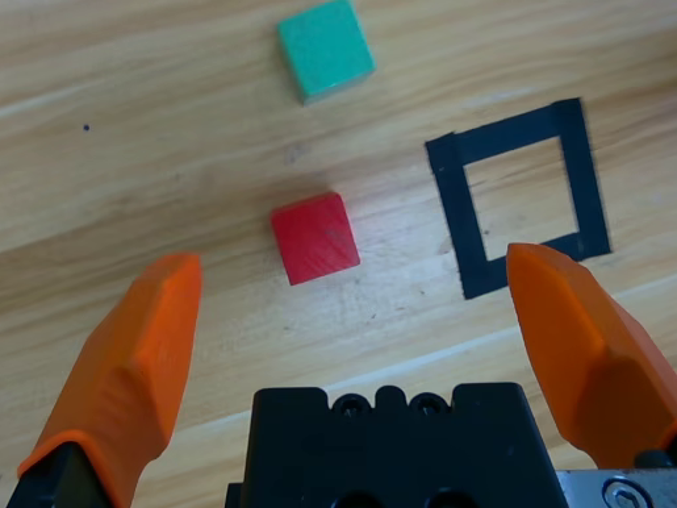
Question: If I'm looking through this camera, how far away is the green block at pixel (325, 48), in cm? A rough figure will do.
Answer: 26 centimetres

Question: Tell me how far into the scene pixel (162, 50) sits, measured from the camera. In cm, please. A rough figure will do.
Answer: 29 centimetres

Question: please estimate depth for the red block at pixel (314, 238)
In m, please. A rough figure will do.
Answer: 0.27 metres

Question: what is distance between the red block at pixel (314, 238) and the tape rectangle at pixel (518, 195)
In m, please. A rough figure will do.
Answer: 0.14 metres

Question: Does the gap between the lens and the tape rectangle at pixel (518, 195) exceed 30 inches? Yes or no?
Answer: No

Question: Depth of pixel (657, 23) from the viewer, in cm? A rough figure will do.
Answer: 32 centimetres

